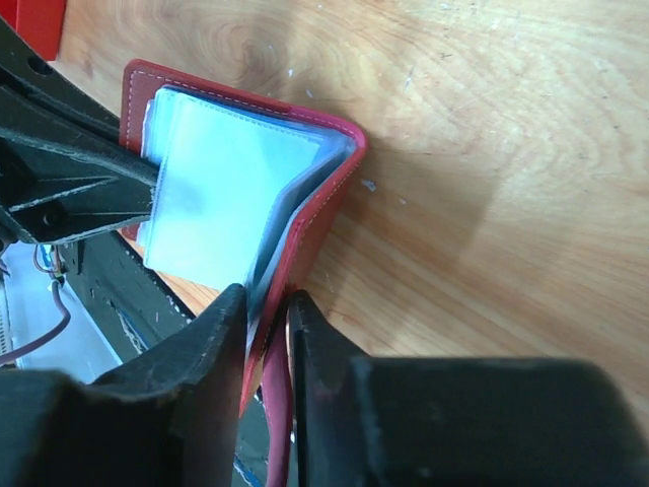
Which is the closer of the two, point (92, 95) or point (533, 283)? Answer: point (533, 283)
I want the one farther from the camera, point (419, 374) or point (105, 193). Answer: point (105, 193)
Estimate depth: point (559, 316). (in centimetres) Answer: 13.3 centimeters
